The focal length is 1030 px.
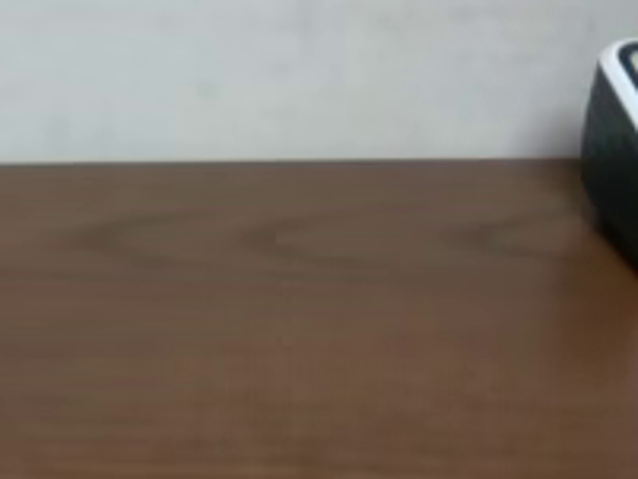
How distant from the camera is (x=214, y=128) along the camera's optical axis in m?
0.619

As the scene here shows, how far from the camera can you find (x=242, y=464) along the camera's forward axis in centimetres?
37.9

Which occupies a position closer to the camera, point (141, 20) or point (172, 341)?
point (172, 341)

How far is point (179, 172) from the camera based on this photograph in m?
0.608

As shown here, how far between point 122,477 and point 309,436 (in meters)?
0.075

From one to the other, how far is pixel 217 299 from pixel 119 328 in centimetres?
5.1

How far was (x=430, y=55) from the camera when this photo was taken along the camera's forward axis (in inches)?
24.26

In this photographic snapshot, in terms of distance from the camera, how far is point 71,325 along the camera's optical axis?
1.497 feet

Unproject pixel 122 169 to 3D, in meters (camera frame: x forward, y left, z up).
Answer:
(0.609, 0.118, 0.041)

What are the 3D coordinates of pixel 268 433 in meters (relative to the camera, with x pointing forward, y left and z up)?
(0.398, 0.021, -0.075)

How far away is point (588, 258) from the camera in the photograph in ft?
1.768

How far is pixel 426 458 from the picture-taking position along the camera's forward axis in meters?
0.391

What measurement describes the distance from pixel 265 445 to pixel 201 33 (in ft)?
0.936

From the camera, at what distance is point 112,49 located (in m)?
0.589

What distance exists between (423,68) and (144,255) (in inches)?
8.16

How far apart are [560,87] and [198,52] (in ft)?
0.698

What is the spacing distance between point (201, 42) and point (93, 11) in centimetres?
6.3

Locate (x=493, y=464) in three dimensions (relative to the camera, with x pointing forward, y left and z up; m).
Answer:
(0.390, -0.064, -0.084)

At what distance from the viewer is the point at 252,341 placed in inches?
17.91
